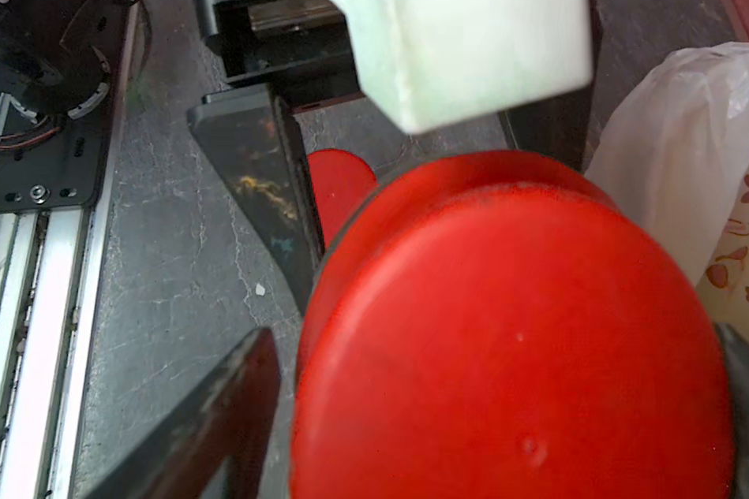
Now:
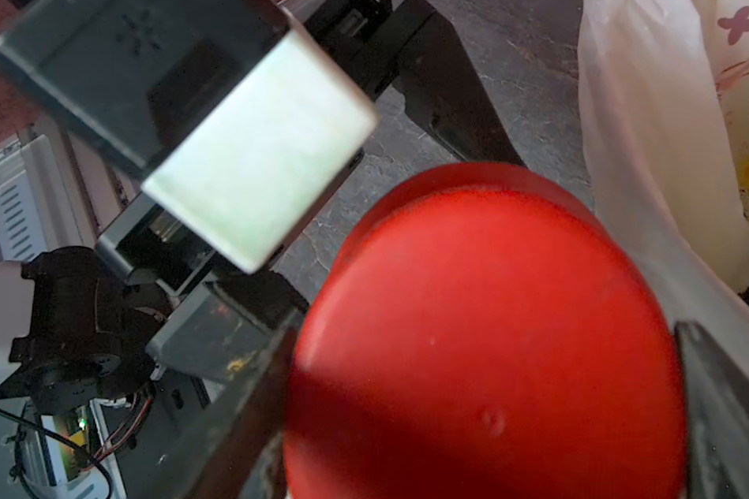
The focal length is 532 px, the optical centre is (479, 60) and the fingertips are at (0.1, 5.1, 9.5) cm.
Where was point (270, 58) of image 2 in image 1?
out of view
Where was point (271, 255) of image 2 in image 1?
[425, 123]
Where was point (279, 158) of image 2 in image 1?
[498, 51]
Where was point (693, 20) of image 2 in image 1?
[743, 163]
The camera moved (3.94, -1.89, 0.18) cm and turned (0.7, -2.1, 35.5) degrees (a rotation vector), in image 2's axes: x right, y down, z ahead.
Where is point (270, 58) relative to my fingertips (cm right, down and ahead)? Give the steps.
Match in image 1: out of view, so can't triangulate
Depth ≈ 8.7 cm
Right of the camera = (x − centre x) × depth / focal length = (270 − 479) × 8.7 / 532 = -3.4 cm
Down from the camera = (y − centre y) × depth / focal length = (58 − 60) × 8.7 / 532 = 0.0 cm
Offset = (right, down, depth) − fingertips = (-3.4, 0.0, 8.7) − (0.1, 5.1, 9.5) = (-3.5, -5.1, -0.8) cm
Between the fingers? no
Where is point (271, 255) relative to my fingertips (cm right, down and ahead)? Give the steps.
Match in image 1: (425, 123)
Lens distortion: small
Corrected for the turn = (425, 123) rotated by (-0.7, 2.1, -35.5) degrees = (492, 143)
Disparity in x = 492 − 271 = 221 px
Pixels from centre = 492 − 479 = 13 px
Depth = (focal length × move right − pixels from centre × move ahead) / disparity = (532 × 3.94 − 13 × 0.18) / 221 = (2096.08 − 2.34) / 221 = 2093.74 / 221 = 9.5 cm
Right of the camera ≈ -3.7 cm
Down from the camera ≈ 3.2 cm
Offset = (right, down, depth) − fingertips = (-3.7, 3.2, 9.5) − (0.1, 5.1, 9.5) = (-3.8, -1.9, 0.0) cm
Between the fingers? maybe
